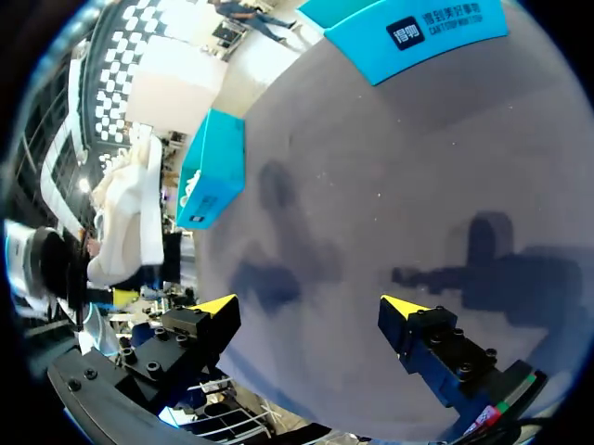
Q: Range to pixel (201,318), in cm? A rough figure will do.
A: around 7cm
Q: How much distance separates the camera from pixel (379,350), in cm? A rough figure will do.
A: around 23cm
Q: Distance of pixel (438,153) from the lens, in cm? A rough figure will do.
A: around 20cm
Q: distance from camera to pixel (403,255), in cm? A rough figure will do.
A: around 23cm
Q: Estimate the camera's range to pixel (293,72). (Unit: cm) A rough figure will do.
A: around 44cm
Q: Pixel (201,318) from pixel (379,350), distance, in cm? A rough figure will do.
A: around 26cm
